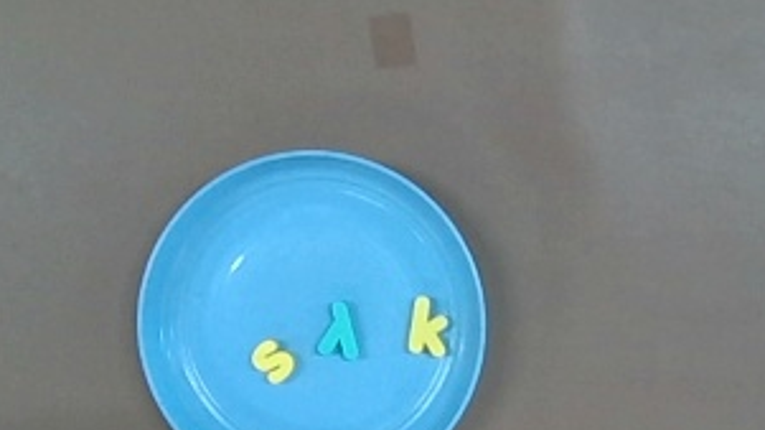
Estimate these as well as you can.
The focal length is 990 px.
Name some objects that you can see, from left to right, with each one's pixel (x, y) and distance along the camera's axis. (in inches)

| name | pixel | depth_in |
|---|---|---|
| yellow letter | [278, 365] | 22.6 |
| teal letter | [341, 337] | 22.5 |
| yellow letter | [425, 332] | 22.5 |

